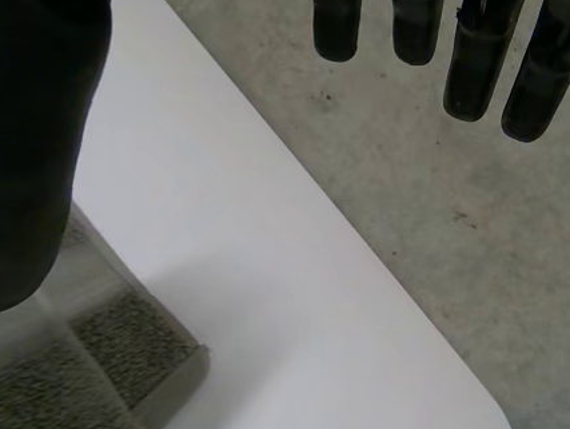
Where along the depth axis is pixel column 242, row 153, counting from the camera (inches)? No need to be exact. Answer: 21
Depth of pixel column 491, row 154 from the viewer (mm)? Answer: 557
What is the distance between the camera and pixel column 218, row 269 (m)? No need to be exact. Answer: 0.39
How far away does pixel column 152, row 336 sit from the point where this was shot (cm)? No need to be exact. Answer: 30
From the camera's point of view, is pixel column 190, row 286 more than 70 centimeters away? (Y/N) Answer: N
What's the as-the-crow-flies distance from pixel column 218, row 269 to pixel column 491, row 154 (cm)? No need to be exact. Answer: 34
